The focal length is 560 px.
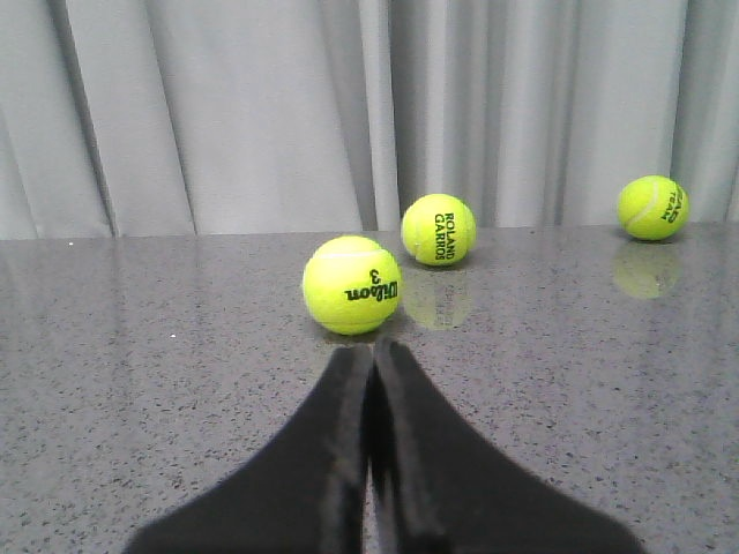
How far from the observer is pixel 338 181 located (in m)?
0.650

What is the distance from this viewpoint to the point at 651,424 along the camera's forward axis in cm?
28.7

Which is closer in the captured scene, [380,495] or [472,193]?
[380,495]

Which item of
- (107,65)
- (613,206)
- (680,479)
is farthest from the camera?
(613,206)

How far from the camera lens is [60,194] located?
2.148ft

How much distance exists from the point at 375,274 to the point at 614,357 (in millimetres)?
157

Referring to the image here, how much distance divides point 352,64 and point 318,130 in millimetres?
81

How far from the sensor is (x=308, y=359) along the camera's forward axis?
0.365 m

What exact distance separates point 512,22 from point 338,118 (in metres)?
0.207

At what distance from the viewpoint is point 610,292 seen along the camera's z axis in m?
0.455

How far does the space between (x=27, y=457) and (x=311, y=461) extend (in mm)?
272

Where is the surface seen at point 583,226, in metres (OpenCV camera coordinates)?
(0.244, -0.028, 0.650)

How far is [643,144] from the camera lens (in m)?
0.629

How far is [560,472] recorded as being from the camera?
0.254 meters

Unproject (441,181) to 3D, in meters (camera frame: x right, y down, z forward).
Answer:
(0.081, -0.079, 0.645)

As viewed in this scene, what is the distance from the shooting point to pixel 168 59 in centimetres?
61.1

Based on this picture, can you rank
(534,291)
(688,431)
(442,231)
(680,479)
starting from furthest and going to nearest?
(442,231)
(534,291)
(688,431)
(680,479)

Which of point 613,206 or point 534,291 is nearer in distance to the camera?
point 534,291

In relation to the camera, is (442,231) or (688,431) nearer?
(688,431)

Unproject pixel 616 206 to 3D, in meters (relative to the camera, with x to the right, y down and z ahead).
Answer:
(0.283, -0.052, 0.657)

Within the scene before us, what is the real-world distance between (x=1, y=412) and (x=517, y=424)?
0.284 meters

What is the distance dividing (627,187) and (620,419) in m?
0.365

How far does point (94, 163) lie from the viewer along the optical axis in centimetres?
65.8
